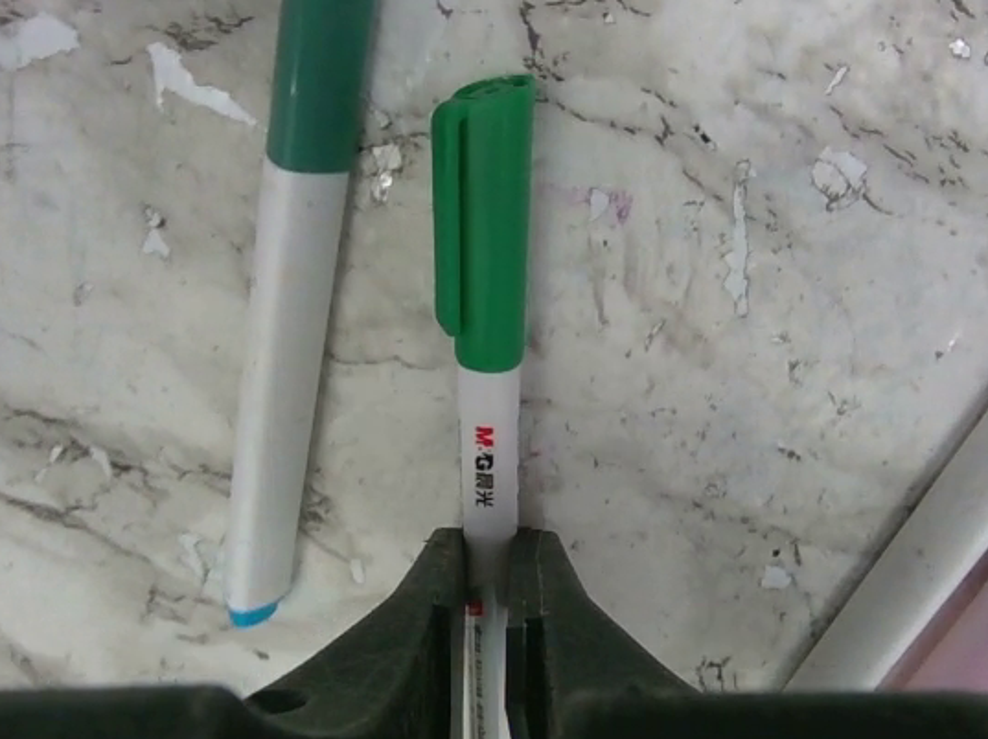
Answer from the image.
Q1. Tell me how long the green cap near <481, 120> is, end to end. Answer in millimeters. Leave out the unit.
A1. 40

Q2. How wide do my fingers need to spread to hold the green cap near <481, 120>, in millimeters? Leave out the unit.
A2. 13

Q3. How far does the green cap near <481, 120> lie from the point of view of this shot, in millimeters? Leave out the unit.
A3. 105

